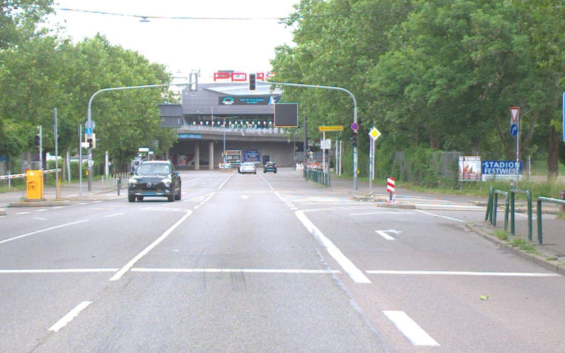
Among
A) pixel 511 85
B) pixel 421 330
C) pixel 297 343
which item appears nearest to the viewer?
pixel 297 343

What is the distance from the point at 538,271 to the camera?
73.4 ft

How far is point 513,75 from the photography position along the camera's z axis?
73.3 meters

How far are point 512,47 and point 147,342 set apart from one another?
2380 inches

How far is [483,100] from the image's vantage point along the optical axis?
2976 inches

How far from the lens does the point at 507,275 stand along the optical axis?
2147 cm

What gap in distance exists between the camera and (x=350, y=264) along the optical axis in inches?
917

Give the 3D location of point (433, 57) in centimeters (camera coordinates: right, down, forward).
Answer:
(790, -616, 7996)

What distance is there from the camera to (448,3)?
7648 centimetres

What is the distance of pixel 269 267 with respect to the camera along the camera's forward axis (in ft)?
73.2

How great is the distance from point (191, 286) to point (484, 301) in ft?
12.3

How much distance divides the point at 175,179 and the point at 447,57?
23481 mm

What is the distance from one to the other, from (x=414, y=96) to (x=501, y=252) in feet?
165

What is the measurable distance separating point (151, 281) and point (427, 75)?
5626 cm

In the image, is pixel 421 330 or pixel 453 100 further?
pixel 453 100

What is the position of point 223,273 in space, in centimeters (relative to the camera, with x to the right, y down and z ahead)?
(-81, 132, 2082)

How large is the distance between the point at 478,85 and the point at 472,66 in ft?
6.81

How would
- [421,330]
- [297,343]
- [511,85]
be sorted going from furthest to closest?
1. [511,85]
2. [421,330]
3. [297,343]

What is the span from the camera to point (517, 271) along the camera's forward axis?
881 inches

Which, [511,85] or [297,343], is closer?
[297,343]

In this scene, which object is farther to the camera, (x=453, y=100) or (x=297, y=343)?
(x=453, y=100)

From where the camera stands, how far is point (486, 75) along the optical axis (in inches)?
2950

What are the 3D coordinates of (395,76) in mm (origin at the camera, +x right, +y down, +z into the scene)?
(5706, -5009, 77478)
